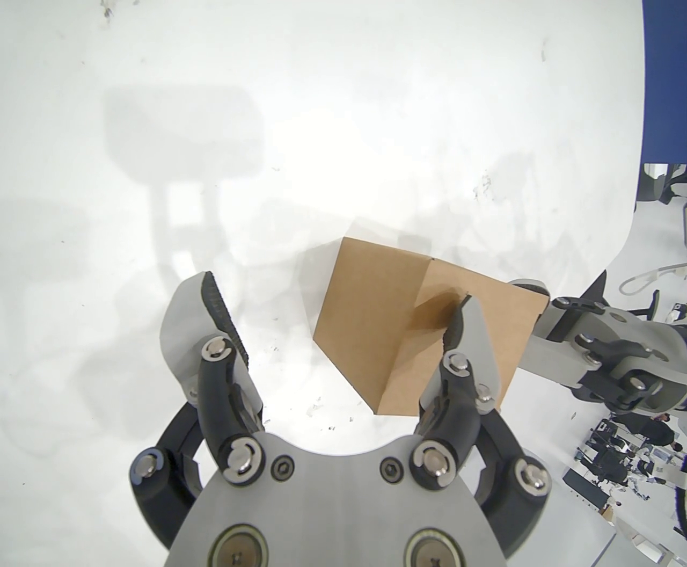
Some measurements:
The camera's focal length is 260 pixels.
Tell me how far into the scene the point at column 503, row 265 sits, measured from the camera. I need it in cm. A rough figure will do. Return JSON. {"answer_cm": 28}
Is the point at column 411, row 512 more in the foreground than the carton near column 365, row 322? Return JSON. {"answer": true}
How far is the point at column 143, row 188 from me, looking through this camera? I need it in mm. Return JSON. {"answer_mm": 120}
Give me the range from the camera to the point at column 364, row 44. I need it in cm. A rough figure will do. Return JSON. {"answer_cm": 15}
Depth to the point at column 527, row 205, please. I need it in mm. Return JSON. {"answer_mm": 266}
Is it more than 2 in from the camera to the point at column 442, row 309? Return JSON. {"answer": true}
